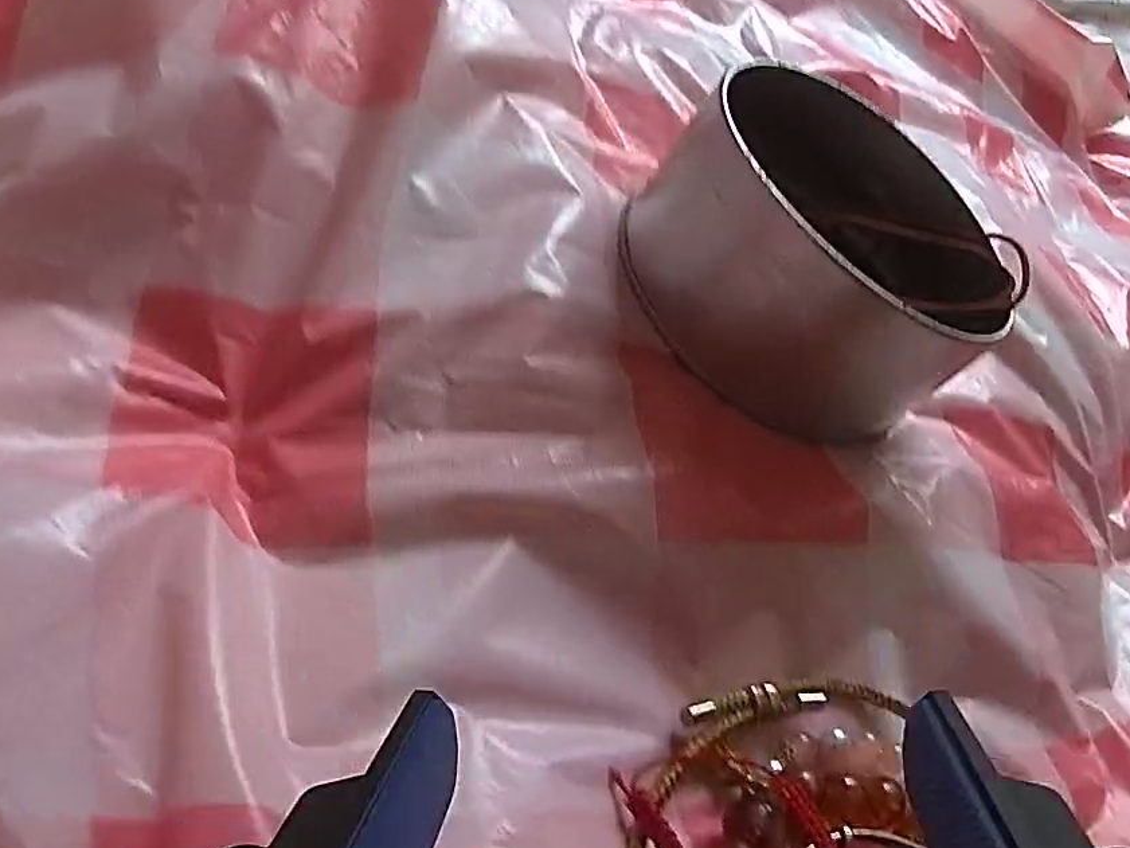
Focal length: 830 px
the tin physical width: 8.7cm
spatial distance the sheet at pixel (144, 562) to the tin at pixel (816, 266): 14.1cm
farther item, the tin vs the sheet: the tin
